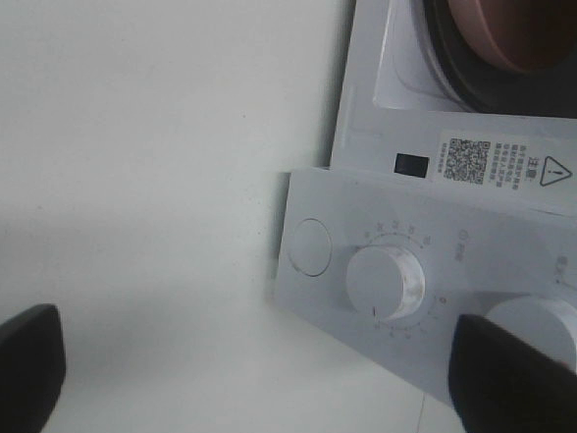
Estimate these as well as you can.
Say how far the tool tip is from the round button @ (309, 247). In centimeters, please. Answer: The fingertips are 18.4 cm from the round button @ (309, 247).
